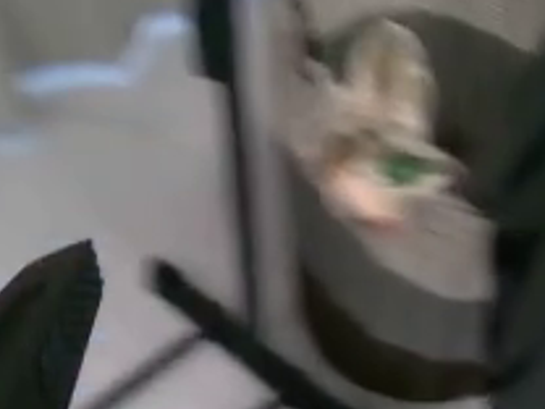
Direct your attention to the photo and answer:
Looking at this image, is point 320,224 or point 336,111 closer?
point 336,111

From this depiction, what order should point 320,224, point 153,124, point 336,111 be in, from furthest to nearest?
point 153,124 → point 320,224 → point 336,111

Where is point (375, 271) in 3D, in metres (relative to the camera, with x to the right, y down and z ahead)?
(0.098, 0.064, 0.793)

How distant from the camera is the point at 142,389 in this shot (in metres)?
1.05

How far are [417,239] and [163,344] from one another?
1.649 feet

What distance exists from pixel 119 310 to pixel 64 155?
32.2cm

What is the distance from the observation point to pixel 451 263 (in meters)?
0.70

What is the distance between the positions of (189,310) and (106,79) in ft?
1.71

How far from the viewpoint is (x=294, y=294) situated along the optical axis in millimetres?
1132

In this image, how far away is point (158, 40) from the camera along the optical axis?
154.6cm

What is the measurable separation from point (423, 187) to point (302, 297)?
1.375 feet

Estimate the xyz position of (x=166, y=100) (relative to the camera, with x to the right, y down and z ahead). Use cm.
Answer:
(-16.9, -16.5, 145.1)

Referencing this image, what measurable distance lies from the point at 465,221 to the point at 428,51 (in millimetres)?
491

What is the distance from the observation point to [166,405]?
103.2 cm

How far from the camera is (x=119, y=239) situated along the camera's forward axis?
123.2 cm

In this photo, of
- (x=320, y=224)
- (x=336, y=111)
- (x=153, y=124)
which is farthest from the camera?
(x=153, y=124)

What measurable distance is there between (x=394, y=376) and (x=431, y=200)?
0.38 meters

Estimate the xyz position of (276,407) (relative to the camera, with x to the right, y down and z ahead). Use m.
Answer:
(0.006, 0.247, 1.018)

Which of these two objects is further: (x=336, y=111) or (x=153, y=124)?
(x=153, y=124)

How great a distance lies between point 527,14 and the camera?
936mm

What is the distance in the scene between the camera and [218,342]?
108.1cm

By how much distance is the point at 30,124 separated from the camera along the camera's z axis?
1386mm
